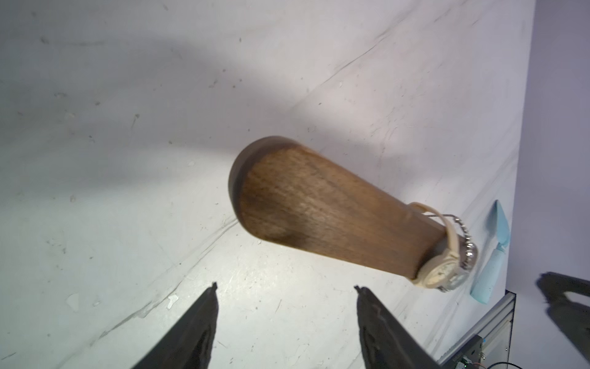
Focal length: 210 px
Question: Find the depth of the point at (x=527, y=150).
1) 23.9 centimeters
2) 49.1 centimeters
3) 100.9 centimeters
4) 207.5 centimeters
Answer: 2) 49.1 centimeters

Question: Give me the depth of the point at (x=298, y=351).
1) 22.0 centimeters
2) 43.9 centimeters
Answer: 1) 22.0 centimeters

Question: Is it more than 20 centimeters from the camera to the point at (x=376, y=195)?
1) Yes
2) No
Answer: 2) No

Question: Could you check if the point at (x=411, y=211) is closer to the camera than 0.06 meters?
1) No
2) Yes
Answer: 1) No

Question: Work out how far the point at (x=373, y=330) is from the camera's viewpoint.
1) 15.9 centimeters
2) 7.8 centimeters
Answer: 2) 7.8 centimeters

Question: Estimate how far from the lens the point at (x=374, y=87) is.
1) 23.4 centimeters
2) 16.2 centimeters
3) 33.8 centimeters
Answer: 1) 23.4 centimeters

